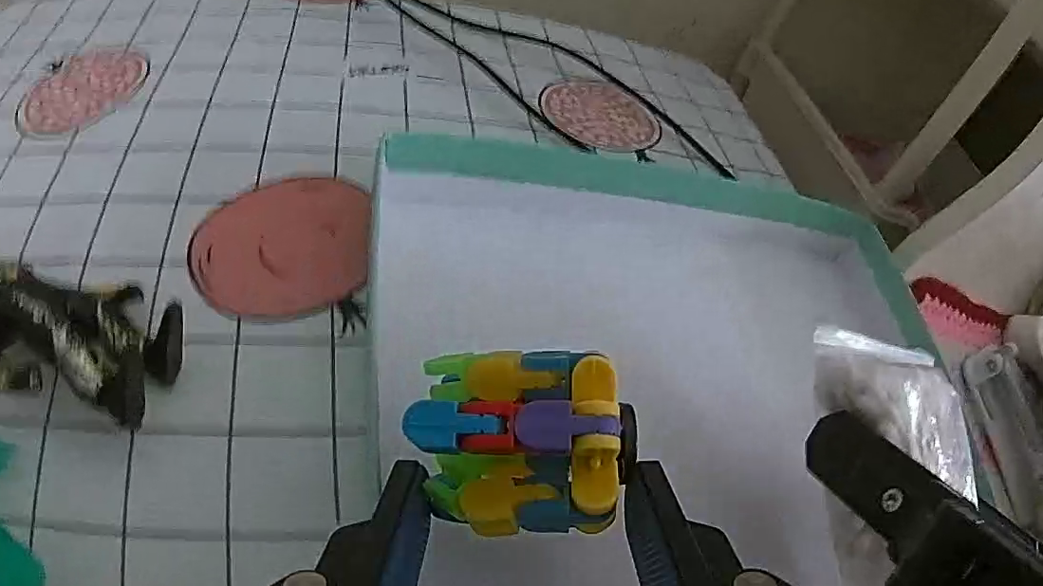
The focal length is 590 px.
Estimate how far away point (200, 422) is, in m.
0.143
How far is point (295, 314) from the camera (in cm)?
17.1
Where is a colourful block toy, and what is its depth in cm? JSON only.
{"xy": [527, 436], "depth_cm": 10.5}
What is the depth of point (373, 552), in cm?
8.4
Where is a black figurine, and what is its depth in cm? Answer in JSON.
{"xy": [95, 358], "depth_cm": 11.8}
